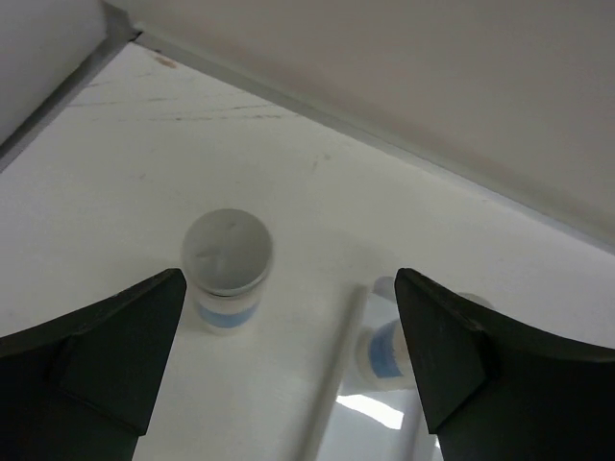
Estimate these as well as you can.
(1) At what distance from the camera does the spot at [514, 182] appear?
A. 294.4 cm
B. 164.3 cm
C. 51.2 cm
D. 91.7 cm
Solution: C
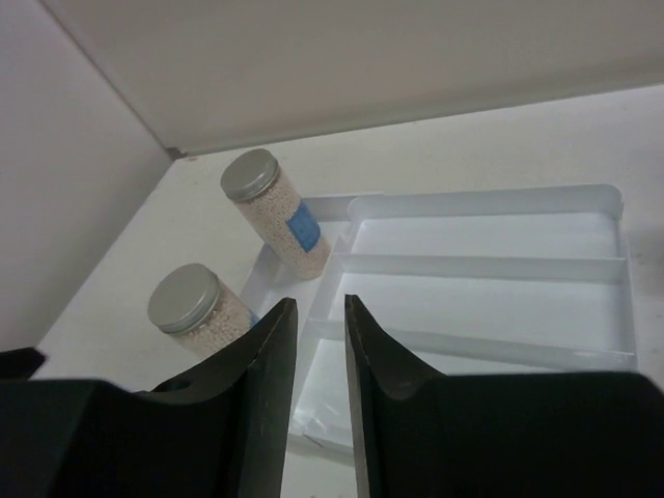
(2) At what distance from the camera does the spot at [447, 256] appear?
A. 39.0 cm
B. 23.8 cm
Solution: A
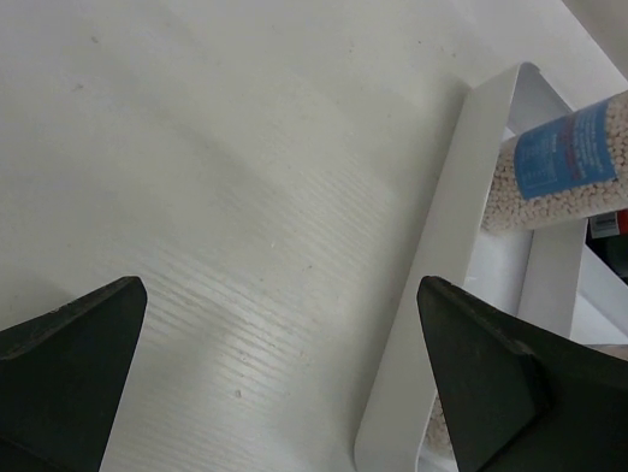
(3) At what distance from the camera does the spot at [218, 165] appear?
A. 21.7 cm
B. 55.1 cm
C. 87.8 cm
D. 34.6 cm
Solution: A
